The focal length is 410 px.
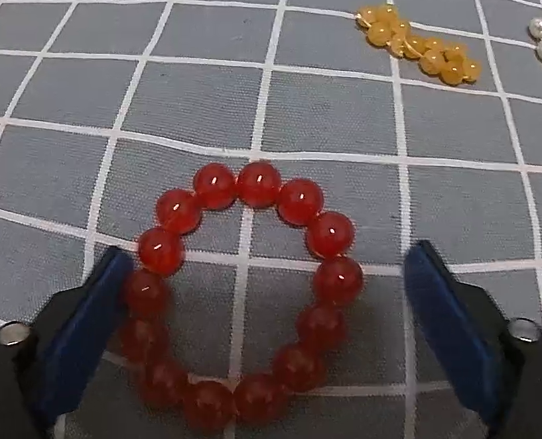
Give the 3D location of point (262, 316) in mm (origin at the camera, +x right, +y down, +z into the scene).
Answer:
(-2, 27, 112)

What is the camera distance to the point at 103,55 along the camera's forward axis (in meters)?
0.15

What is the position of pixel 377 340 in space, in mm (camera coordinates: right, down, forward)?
(30, 35, 110)

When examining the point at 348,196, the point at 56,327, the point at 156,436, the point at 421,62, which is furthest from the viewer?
the point at 421,62

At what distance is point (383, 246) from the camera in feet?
0.40

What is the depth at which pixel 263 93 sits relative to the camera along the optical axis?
140 mm

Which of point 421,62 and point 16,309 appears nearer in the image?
point 16,309

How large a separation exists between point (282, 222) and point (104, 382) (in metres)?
0.07

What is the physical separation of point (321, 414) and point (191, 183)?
80mm

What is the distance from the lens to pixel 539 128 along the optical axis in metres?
0.14

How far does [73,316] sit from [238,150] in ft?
0.25

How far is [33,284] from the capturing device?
112 mm

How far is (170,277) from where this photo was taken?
11.5 cm

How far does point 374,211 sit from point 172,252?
62 mm

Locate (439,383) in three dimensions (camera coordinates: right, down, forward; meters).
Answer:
(0.048, 0.050, 0.106)

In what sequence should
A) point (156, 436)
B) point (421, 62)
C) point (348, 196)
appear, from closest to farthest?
point (156, 436)
point (348, 196)
point (421, 62)

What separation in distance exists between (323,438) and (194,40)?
0.486 feet

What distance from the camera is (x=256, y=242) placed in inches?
4.72

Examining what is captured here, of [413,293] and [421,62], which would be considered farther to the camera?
[421,62]

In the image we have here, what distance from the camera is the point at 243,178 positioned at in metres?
0.12

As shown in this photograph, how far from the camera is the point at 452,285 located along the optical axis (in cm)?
9.1

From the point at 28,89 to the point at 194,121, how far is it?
74 millimetres
